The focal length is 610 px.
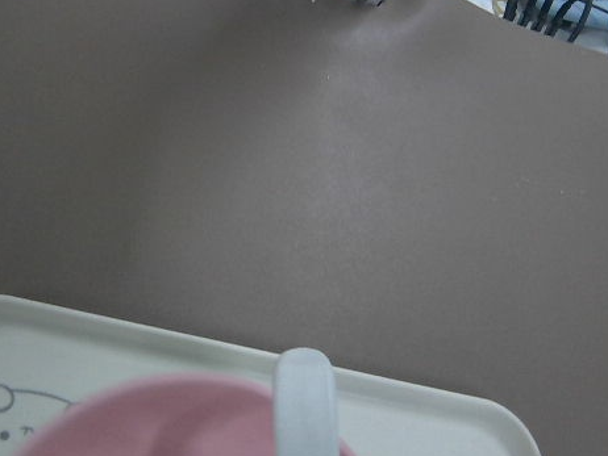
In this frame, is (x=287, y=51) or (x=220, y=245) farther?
(x=287, y=51)

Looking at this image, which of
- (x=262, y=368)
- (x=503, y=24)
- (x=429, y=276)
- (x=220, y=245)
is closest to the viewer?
(x=262, y=368)

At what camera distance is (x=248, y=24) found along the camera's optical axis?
15.46 inches

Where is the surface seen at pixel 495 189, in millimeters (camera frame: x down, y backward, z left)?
(-25, -403, -123)

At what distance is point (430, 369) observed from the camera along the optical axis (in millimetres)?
338

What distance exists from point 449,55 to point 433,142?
7.9 centimetres

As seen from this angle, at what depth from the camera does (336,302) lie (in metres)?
0.336

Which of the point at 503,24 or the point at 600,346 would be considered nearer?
the point at 600,346

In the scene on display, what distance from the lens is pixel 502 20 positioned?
0.471 metres

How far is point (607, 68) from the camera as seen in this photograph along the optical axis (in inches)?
19.17

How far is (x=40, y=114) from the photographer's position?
32.3 cm

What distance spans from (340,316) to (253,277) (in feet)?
0.168

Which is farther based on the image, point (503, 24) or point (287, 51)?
point (503, 24)

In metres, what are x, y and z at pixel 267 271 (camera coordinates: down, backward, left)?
(0.023, -0.330, 0.020)

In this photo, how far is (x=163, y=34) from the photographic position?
369mm

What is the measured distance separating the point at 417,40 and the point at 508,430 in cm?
26.2

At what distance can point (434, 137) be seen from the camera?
40.4 cm

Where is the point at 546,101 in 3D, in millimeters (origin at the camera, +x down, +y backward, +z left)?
(-92, -451, -175)

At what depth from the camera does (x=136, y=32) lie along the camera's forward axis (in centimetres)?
36.3

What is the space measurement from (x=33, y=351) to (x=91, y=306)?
33 millimetres

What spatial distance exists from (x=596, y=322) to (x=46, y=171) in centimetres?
33.2

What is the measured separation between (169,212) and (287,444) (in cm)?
19.1

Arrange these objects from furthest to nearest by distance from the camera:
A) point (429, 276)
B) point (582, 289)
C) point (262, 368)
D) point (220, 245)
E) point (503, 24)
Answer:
point (503, 24)
point (582, 289)
point (429, 276)
point (220, 245)
point (262, 368)
